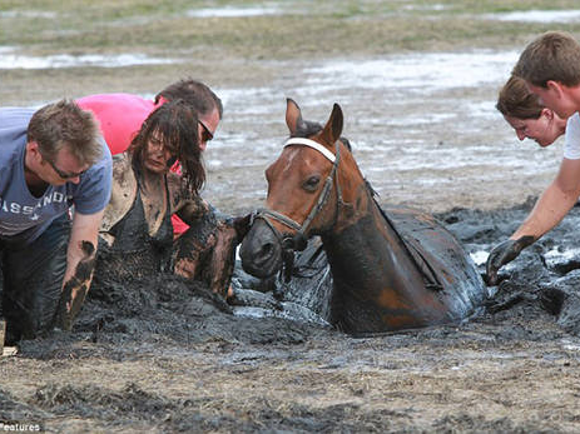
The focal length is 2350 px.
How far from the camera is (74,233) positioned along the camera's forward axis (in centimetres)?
1205

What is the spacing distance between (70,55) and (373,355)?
28.7 meters

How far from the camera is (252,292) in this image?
51.4 ft

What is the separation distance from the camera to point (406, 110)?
97.5 ft

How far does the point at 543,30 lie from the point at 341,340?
29746 millimetres

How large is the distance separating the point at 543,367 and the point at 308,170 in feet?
6.10

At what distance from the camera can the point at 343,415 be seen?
9.44 meters

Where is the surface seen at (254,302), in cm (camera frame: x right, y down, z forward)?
(-22, 55, 1505)

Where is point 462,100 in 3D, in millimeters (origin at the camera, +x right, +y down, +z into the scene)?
(2274, -1533, 30896)

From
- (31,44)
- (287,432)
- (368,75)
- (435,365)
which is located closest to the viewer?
(287,432)

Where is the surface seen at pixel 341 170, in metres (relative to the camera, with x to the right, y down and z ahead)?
(0.27, -0.24, 12.41)

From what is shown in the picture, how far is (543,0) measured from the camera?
51091 mm

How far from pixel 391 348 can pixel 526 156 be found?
13240 millimetres

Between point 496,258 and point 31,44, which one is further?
point 31,44

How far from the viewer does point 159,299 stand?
13862mm

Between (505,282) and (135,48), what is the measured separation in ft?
87.5

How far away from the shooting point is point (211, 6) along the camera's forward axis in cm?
5296

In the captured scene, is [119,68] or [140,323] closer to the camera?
[140,323]

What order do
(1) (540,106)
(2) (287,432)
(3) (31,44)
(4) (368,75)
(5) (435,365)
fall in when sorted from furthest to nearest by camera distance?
(3) (31,44)
(4) (368,75)
(1) (540,106)
(5) (435,365)
(2) (287,432)

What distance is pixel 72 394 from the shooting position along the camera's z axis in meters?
9.90

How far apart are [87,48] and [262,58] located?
4.37 meters

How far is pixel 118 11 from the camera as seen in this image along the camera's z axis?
169 ft
